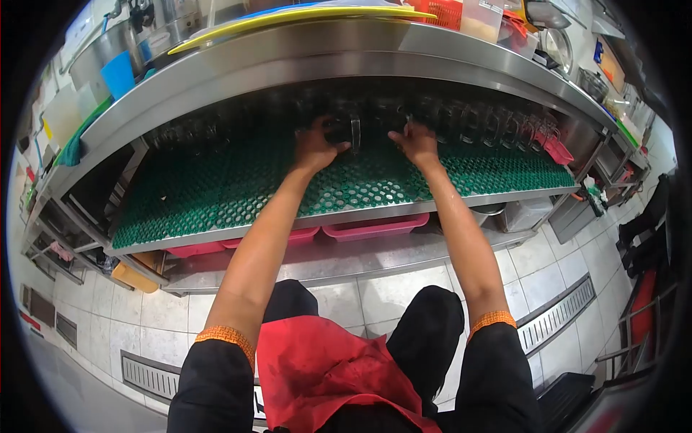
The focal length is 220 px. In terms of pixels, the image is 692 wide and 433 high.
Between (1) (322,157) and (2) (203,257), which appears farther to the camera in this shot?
(2) (203,257)

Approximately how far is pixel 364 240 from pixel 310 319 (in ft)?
1.18

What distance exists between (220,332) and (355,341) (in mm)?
440

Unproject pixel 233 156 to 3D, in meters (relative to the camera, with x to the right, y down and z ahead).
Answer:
(-0.313, -0.189, 0.532)

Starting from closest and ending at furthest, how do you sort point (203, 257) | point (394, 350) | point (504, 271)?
point (394, 350), point (203, 257), point (504, 271)

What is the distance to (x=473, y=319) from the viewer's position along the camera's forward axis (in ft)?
0.95

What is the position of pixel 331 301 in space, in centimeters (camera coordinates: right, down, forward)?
(-6.0, 30.3, 84.4)

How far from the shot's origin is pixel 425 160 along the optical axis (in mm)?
384

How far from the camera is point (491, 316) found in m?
0.25

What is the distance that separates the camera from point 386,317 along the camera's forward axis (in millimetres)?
797

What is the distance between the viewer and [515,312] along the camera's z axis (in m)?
0.76

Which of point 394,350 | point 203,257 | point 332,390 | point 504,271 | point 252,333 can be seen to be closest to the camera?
point 252,333

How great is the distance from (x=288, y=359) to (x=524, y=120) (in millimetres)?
936

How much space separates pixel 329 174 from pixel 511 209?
77.2 cm

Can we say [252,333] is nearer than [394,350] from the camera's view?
Yes

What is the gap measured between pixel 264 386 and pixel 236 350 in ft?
1.22

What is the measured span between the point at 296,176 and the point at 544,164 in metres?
0.85

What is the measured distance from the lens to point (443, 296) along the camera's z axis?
0.50m

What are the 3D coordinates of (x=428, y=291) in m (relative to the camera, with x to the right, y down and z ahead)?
(0.212, 0.173, 0.531)

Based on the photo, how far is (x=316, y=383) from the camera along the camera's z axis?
0.41 m

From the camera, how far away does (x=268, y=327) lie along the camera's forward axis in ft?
1.52

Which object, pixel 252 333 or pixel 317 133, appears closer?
pixel 252 333

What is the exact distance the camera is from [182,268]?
741 millimetres
